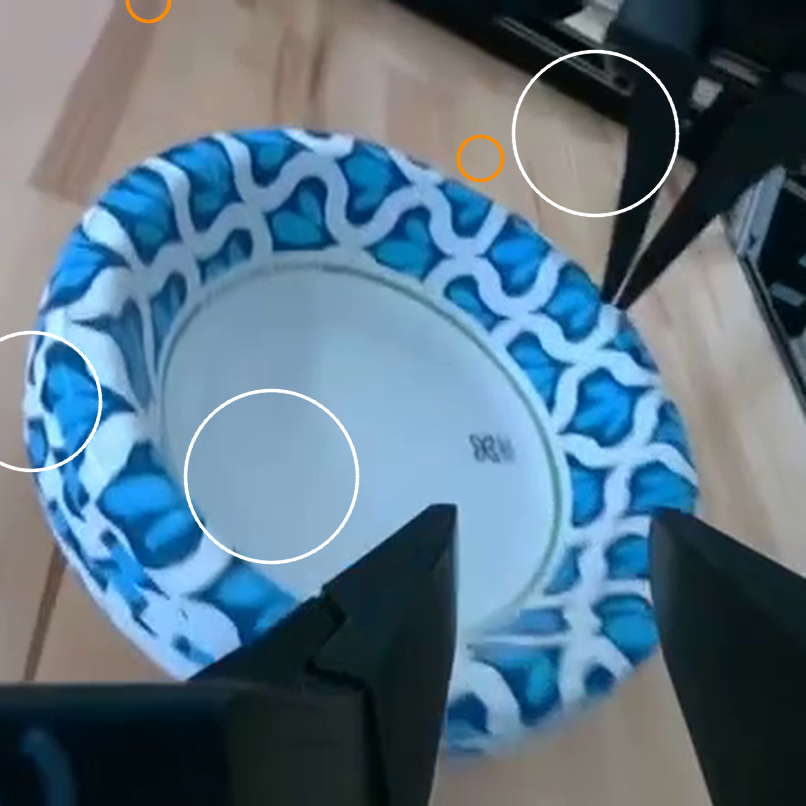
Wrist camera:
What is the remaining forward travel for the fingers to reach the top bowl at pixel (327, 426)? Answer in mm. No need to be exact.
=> The approach-axis offset between the TCP and the top bowl at pixel (327, 426) is 103 millimetres.
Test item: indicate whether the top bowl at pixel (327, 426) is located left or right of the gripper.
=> To line up with the top bowl at pixel (327, 426), the gripper must shift left.
